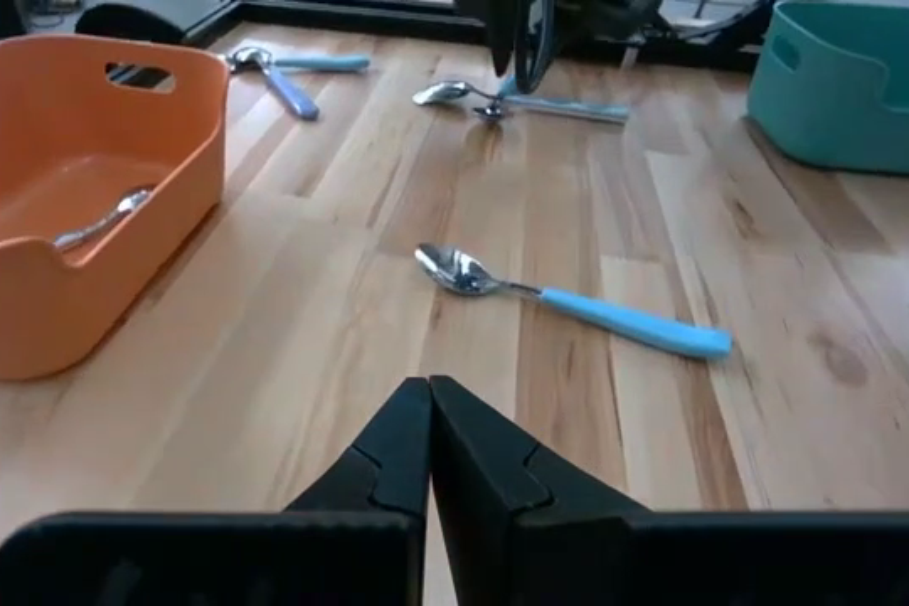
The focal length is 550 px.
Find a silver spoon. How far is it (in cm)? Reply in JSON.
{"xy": [455, 270], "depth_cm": 28.6}
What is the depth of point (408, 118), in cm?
43.9
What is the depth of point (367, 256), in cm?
30.6
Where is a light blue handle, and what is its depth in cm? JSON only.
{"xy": [694, 342], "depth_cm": 25.0}
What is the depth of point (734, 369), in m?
0.251
